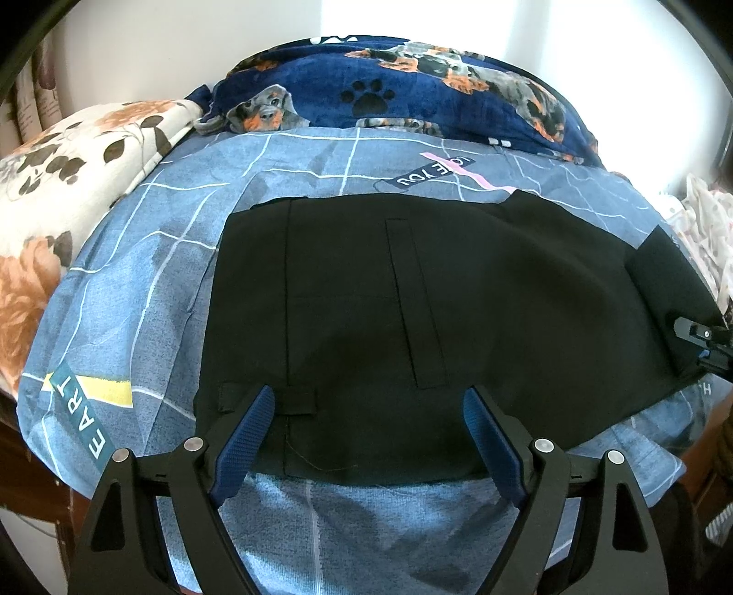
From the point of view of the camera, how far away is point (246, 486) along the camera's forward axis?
10.3cm

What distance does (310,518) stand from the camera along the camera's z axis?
0.096m

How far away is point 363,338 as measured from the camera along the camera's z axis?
14.0 cm

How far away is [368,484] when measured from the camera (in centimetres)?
11.0

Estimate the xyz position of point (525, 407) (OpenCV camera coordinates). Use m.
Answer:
(0.083, 0.052, 0.126)

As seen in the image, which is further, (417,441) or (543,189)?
(543,189)

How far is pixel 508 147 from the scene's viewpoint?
38.6cm

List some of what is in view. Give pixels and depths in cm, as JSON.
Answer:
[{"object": "blue checked bedsheet", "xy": [151, 256], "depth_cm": 15.6}, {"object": "black pants", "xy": [412, 311], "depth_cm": 14.9}]

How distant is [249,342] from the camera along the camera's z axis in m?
0.133

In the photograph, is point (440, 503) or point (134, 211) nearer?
point (440, 503)

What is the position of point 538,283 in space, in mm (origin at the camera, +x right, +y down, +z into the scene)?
(117, -18, 167)

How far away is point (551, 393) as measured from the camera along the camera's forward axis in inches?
5.10

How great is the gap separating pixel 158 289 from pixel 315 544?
169 millimetres

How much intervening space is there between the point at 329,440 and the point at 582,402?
0.478ft

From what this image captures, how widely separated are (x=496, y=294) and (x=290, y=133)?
354 mm

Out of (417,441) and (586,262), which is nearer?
(417,441)

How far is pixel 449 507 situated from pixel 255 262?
170 millimetres

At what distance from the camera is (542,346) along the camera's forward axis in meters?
0.144
